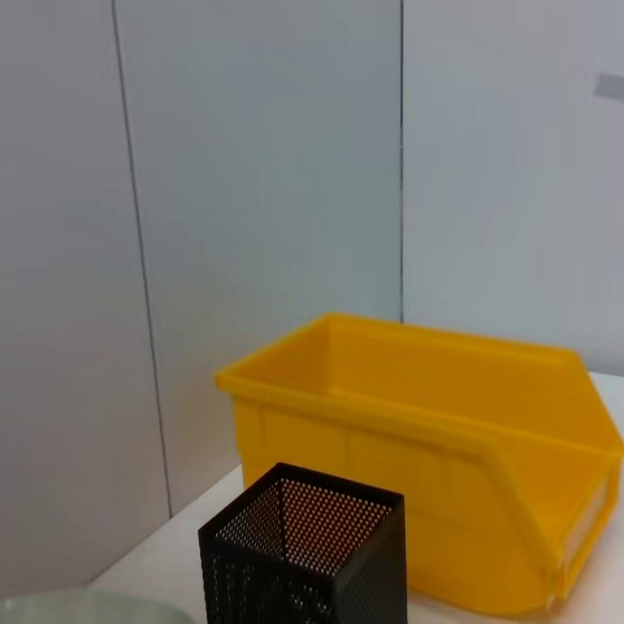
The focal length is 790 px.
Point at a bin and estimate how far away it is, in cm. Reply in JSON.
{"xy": [436, 442], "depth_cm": 41.8}
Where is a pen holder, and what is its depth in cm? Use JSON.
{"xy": [307, 546], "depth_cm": 41.5}
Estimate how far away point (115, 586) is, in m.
0.502
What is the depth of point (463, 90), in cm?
76.9
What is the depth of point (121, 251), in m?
0.495
